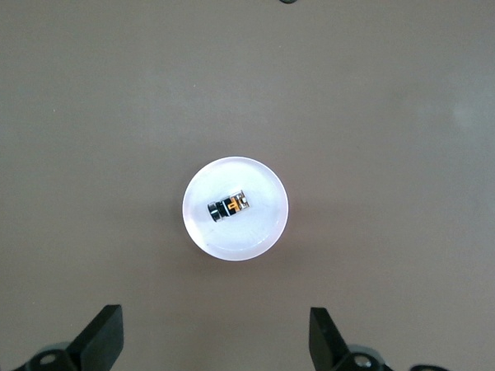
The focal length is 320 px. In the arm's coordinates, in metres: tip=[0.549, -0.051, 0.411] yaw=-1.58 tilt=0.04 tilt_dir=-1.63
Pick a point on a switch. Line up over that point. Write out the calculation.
Switch: at (231, 207)
Going straight down, the gripper lands at: (221, 208)
Error right in the image ≈ 0.016 m
Error up in the image ≈ 0.001 m
Image right, in the arm's axes = (cos(yaw), sin(yaw)) = (cos(-1.58), sin(-1.58)) = (-0.009, -1.000)
Image up, in the arm's axes = (-sin(yaw), cos(yaw)) = (1.000, -0.009)
Move = error right * image right + error up * image up = 0.016 * (-0.009, -1.000) + 0.001 * (1.000, -0.009) = (0.001, -0.016) m
New position = tip + move = (0.549, -0.051) + (0.001, -0.016) = (0.550, -0.067) m
Distance to move = sqrt(0.001^2 + (-0.016)^2) = 0.016 m
Lined up before moving (within 0.02 m)? 0.016 < 0.02, so yes
